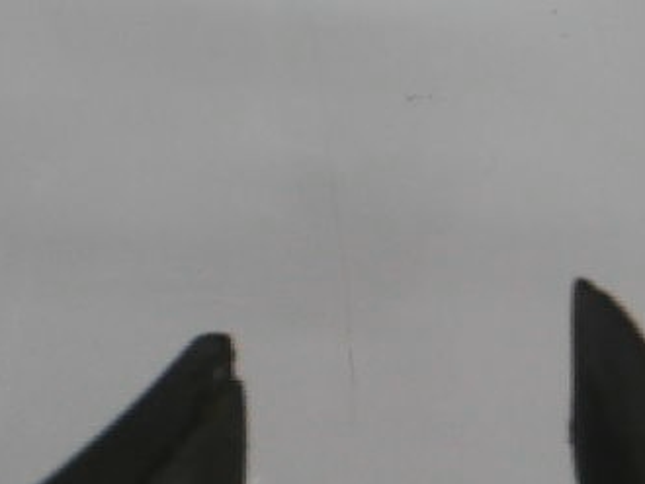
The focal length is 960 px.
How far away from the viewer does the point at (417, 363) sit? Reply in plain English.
Its depth is about 13.8 inches.
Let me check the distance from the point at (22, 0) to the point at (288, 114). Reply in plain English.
roughly 3.8 inches
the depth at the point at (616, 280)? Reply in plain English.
The camera is 13.2 inches from the point at (616, 280).
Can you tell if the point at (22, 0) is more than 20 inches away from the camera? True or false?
false
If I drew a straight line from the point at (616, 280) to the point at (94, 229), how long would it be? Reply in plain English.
It's about 7.2 inches.
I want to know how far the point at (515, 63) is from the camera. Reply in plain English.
It's about 12.5 inches away.
